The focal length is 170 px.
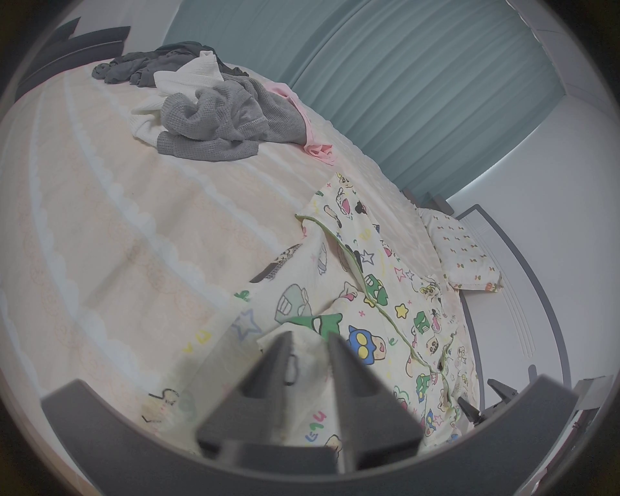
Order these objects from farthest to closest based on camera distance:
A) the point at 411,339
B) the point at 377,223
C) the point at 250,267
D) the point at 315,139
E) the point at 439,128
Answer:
1. the point at 439,128
2. the point at 315,139
3. the point at 377,223
4. the point at 411,339
5. the point at 250,267

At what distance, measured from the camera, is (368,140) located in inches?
46.28

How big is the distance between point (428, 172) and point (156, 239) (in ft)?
5.753

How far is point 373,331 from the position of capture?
17.8 cm

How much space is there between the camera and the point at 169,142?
0.132m

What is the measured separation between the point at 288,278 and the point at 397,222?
0.468 metres

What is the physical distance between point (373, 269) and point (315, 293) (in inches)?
4.73

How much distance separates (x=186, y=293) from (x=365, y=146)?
1.520 meters

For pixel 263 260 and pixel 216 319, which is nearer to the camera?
pixel 216 319

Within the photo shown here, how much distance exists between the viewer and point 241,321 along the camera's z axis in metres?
0.112

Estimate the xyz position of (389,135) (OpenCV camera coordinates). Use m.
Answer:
(0.646, -0.902, 1.100)

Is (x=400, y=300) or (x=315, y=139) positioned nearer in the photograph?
(x=400, y=300)

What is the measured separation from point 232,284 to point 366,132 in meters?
1.480

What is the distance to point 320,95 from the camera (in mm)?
1000

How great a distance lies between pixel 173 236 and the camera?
0.112 m

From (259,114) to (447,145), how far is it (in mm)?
1596

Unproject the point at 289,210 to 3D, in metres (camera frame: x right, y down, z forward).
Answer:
(-0.024, -0.048, 0.208)

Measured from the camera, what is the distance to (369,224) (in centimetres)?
28.3

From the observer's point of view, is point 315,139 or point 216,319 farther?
point 315,139

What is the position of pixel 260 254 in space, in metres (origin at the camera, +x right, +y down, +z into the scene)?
(-0.046, 0.007, 0.155)

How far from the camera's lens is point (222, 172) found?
0.579 feet

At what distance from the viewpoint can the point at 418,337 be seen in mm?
243

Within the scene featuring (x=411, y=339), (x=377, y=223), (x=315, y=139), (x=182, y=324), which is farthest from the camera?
(x=315, y=139)
